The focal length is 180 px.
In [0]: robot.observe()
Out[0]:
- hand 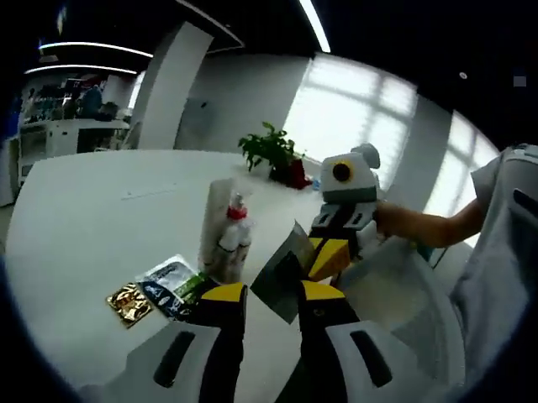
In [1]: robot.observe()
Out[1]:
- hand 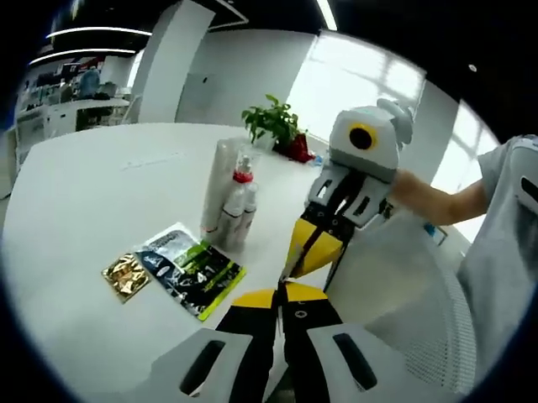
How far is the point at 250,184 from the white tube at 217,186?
0.2 feet
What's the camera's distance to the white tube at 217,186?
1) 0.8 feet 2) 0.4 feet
1
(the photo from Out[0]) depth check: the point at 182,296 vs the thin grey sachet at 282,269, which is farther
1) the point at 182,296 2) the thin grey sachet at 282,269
1
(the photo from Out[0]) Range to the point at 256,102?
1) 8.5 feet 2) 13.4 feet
1
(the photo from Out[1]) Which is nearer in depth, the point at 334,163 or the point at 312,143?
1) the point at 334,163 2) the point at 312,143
1
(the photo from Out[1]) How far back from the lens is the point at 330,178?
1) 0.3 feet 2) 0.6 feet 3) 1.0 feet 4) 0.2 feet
2
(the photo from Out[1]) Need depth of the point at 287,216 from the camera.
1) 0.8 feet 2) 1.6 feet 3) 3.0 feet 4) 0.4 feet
2
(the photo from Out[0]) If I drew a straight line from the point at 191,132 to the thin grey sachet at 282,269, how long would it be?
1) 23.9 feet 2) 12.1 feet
2
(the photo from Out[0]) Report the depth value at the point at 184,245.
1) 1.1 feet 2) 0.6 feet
1
